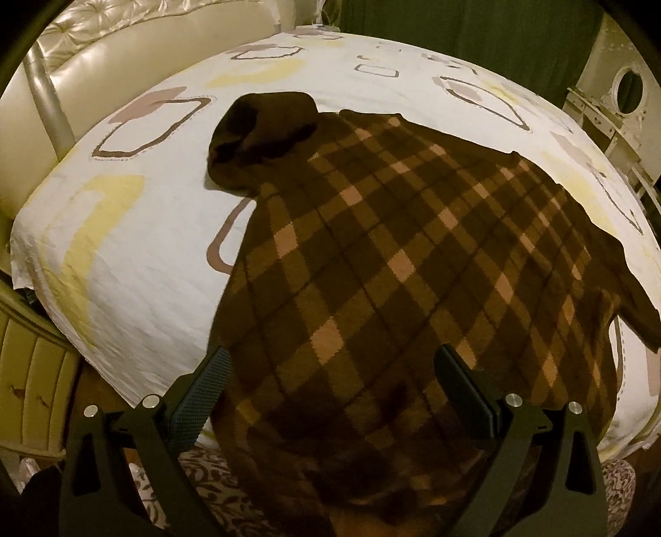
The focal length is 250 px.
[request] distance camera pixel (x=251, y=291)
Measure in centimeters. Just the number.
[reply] 15.7
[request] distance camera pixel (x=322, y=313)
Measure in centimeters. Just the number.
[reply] 15.0
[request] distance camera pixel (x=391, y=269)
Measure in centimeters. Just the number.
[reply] 16.6
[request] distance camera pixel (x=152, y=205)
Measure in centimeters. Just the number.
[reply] 20.3
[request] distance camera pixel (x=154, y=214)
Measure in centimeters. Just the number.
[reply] 19.7
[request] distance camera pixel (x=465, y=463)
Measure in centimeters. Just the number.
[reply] 10.6
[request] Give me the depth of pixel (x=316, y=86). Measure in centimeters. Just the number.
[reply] 36.7
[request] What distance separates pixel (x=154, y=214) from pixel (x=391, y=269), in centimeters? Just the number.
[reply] 22.0
